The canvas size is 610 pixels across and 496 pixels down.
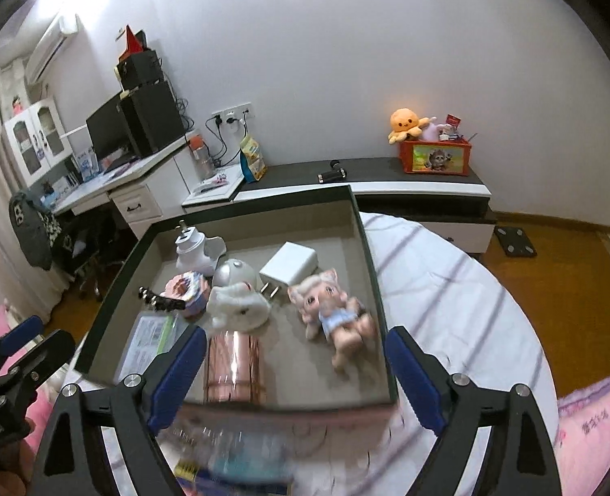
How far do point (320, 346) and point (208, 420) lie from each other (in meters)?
0.11

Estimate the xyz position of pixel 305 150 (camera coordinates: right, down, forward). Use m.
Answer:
(0.006, -0.523, 1.282)

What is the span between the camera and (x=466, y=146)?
0.88 meters

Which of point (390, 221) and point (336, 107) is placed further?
point (336, 107)

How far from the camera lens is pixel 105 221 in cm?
145.1

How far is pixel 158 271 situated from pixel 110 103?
1.51 m

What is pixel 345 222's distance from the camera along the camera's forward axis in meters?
0.30

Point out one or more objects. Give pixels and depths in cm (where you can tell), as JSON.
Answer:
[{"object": "doll", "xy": [332, 313], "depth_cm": 17.7}, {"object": "rose-gold box", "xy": [234, 368], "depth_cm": 14.6}, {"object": "shallow dark-rimmed box", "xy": [362, 245]}, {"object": "white charger", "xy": [289, 265], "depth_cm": 24.3}]

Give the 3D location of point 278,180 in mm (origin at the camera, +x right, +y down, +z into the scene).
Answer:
(-129, -334, 1200)

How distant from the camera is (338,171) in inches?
42.13

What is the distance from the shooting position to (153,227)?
31.2 cm

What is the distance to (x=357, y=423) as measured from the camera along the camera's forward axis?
0.14 metres

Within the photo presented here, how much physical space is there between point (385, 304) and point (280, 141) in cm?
124.4

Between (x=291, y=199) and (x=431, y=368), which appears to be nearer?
(x=431, y=368)

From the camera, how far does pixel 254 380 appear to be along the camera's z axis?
145 mm

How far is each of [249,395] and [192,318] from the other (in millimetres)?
133

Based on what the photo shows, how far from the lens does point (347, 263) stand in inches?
10.38

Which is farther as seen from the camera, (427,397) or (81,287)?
(81,287)
